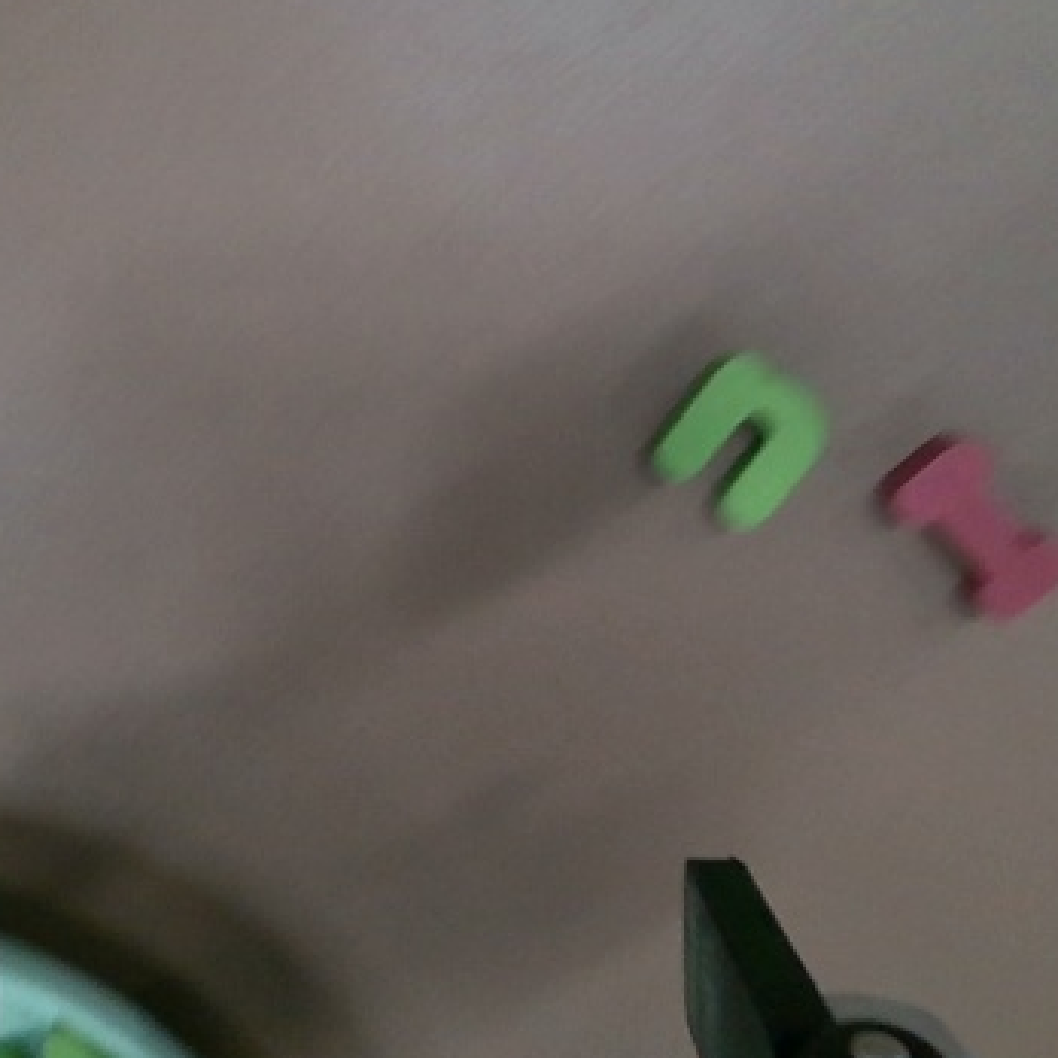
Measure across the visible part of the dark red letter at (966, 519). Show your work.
Actual size ≈ 3.4 cm
Endpoints: (914, 457), (1036, 601)
Size in the image = √((1036 − 914)² + (601 − 457)²) = 189 px
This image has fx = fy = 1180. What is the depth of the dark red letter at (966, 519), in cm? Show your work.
Distance from the camera = focal length × actual size / size in the image = 1180 × 3.4 / 189 = 21.2 cm
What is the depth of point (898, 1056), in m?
0.101
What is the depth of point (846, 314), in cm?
20.1
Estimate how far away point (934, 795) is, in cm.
22.1
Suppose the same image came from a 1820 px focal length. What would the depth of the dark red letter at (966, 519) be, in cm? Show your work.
Distance from the camera = focal length × actual size / size in the image = 1820 × 3.4 / 189 = 32.7 cm
